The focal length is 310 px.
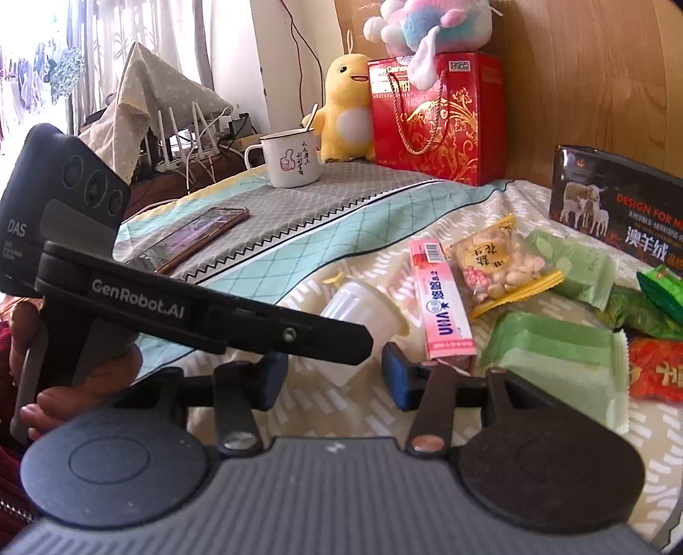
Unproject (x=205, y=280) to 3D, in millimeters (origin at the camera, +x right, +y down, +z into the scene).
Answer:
(-112, 6, 265)

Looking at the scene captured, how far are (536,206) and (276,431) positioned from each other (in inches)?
14.28

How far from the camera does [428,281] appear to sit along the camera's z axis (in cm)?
18.0

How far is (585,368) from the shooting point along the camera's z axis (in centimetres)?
10.5

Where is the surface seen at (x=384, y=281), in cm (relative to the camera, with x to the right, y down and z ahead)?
(3.6, 0.5, 22.3)

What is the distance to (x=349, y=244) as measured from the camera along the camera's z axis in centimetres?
25.9

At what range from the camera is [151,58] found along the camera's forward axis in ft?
1.897

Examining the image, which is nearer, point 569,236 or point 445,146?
point 569,236

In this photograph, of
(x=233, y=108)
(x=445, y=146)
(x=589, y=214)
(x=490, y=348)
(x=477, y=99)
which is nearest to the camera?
(x=490, y=348)

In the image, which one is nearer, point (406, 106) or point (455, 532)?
point (455, 532)

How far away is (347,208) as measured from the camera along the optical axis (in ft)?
1.126

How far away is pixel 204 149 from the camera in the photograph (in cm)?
77.3

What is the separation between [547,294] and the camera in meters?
0.179

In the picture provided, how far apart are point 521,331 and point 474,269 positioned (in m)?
0.059

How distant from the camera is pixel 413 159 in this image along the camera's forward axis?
0.485m

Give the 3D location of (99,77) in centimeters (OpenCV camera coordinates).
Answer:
(-140.8, -118.3, 124.9)

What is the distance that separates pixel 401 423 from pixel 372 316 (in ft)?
0.167

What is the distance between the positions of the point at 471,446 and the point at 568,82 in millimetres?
506

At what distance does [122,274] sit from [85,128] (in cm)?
173.4

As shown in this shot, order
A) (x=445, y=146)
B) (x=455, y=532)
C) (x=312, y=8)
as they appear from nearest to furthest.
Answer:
(x=455, y=532), (x=445, y=146), (x=312, y=8)

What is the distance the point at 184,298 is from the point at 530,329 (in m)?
0.150

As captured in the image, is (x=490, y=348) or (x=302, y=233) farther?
(x=302, y=233)

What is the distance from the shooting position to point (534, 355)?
12.0cm
